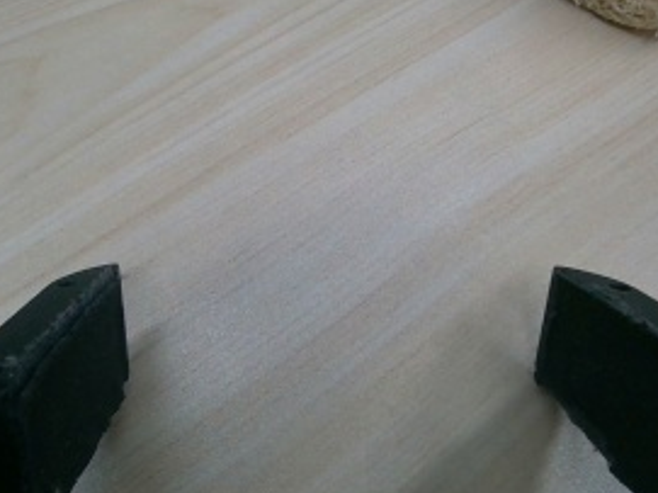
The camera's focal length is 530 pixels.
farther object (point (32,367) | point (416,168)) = point (416,168)
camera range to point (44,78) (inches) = 5.6
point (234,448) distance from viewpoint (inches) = 4.0
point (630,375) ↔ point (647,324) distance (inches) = 0.3
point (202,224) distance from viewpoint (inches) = 4.9
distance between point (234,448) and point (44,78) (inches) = 4.4
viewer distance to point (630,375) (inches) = 3.0
